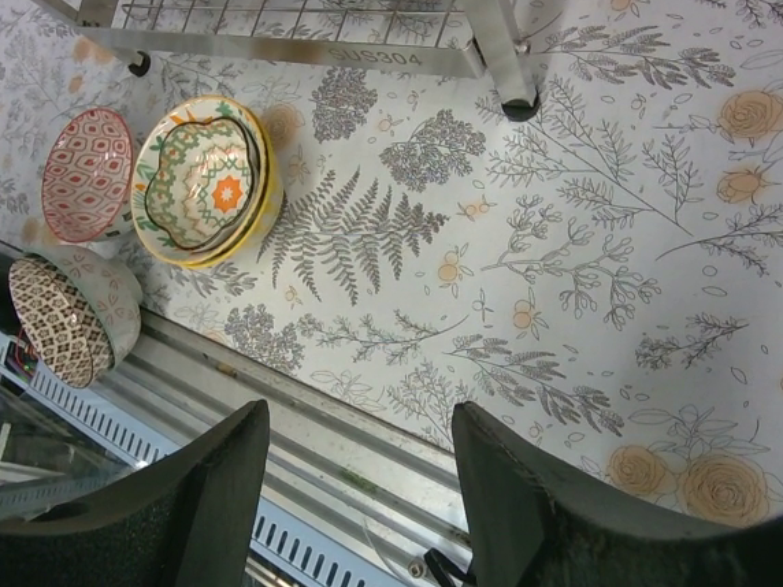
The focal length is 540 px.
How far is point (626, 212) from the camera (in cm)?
30.9
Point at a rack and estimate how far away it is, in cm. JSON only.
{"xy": [455, 32], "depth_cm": 37.1}
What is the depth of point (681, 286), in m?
0.292
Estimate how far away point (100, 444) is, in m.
0.487
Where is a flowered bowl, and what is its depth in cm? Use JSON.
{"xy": [86, 177], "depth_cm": 49.0}
